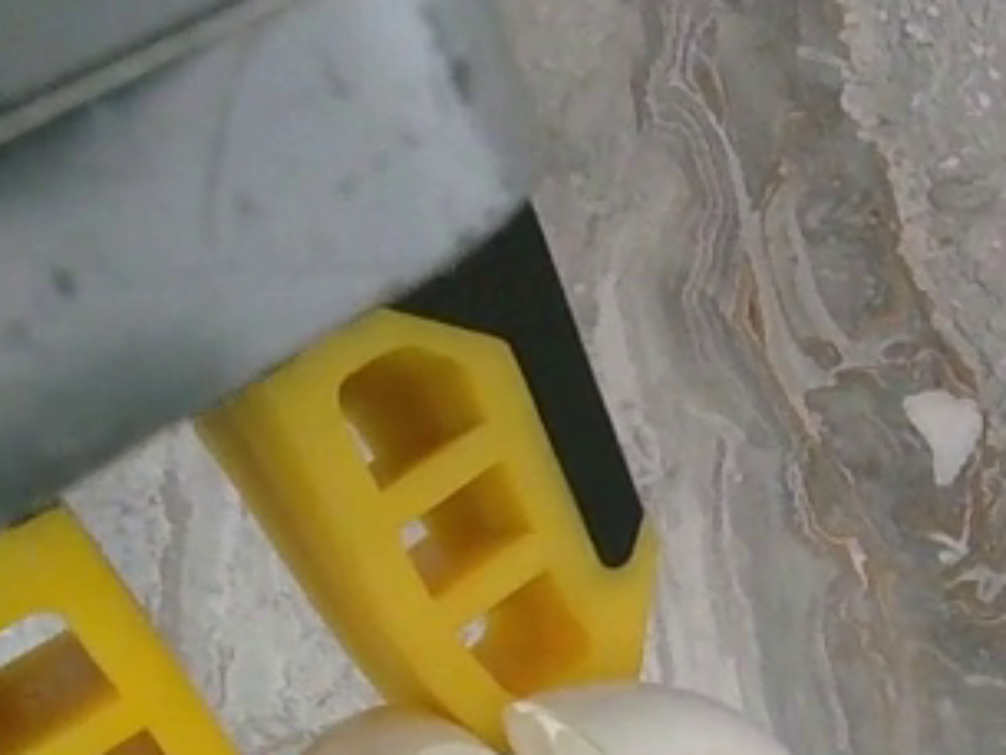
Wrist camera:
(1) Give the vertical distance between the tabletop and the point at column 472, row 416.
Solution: approximately 16.2cm
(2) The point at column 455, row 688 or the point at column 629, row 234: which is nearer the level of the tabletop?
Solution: the point at column 629, row 234
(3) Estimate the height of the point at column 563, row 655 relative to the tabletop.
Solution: approximately 14.6cm
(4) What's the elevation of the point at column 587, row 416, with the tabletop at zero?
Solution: approximately 15.8cm
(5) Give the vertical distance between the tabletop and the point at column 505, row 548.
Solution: approximately 15.6cm
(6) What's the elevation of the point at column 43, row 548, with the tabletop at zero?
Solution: approximately 17.0cm
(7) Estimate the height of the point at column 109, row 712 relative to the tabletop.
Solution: approximately 16.2cm
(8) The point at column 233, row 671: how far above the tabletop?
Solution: approximately 0.0cm
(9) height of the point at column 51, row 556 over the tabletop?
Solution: approximately 16.9cm
